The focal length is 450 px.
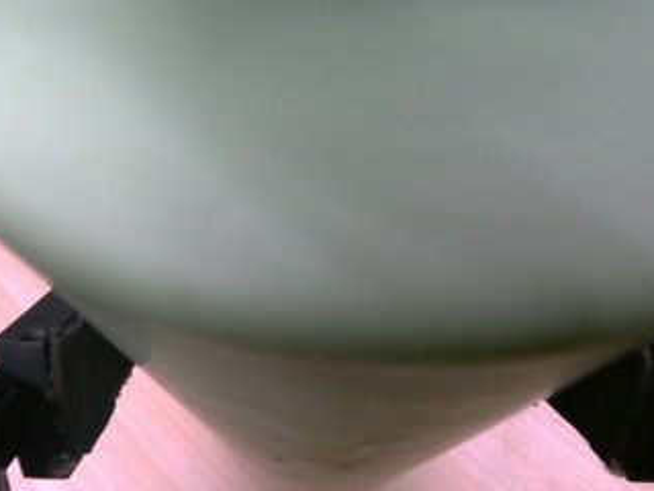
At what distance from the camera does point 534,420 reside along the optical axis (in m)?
0.194

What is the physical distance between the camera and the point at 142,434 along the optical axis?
18.1 cm

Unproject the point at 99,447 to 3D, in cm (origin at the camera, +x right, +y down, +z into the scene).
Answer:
(-9.5, 8.4, 17.8)

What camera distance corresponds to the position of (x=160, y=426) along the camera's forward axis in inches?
7.22

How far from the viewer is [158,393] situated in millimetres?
191

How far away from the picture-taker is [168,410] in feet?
0.614

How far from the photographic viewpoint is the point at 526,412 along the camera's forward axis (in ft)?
0.643

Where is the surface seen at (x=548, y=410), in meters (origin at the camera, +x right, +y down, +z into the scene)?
(0.094, 0.070, 0.196)

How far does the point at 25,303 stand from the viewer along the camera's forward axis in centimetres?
21.1

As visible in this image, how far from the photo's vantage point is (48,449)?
0.064 m

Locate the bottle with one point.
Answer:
(317, 205)
